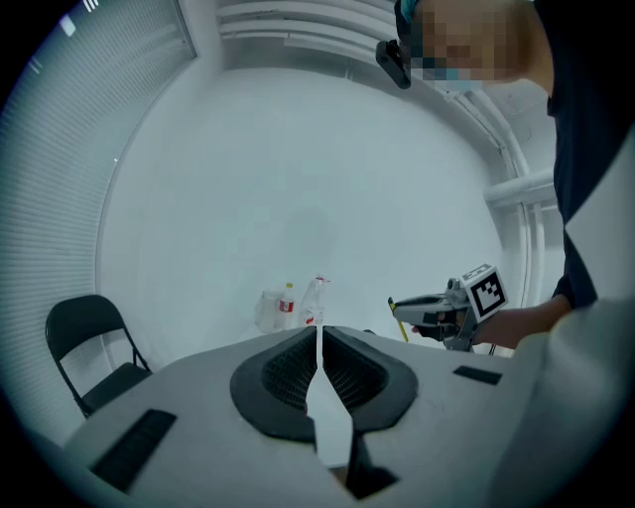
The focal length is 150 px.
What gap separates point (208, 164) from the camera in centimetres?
66.9

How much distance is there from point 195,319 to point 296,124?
1281 millimetres

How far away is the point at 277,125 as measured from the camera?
747 millimetres

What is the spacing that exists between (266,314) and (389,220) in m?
0.828

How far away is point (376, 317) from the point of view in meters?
0.770

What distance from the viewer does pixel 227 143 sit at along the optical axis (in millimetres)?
692

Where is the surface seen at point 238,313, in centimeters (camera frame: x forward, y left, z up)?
(66.3, 39.6, -29.9)

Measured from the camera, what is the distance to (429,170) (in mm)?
919

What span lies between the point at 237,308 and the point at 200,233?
1.392 ft

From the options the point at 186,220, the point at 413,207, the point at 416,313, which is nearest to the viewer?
the point at 416,313

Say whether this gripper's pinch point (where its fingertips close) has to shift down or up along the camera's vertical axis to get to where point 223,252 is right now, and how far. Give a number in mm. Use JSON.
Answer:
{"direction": "up", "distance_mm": 55}

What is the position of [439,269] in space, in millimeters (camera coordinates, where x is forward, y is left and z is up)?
(870, -833, -114)

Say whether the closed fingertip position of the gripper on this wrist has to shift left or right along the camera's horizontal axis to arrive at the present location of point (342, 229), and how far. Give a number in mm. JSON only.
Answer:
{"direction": "right", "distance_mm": 118}

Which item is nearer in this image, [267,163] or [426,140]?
[267,163]

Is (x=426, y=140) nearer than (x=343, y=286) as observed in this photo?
No

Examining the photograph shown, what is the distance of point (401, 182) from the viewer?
2.811 feet

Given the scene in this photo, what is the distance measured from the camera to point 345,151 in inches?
31.67

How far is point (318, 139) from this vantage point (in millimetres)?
782

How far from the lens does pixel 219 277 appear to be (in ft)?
2.152

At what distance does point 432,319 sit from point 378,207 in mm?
736

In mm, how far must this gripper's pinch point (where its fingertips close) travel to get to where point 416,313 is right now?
197

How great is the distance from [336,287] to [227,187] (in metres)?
0.778

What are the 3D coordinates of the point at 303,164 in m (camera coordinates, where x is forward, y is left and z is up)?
(0.756, 0.085, 0.492)

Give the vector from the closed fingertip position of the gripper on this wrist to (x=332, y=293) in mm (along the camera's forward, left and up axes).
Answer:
(628, -64, -150)

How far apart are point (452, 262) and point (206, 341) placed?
168.0 cm

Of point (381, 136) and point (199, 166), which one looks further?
point (381, 136)

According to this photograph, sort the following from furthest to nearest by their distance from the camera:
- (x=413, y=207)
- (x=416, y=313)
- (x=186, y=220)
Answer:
(x=413, y=207) → (x=186, y=220) → (x=416, y=313)
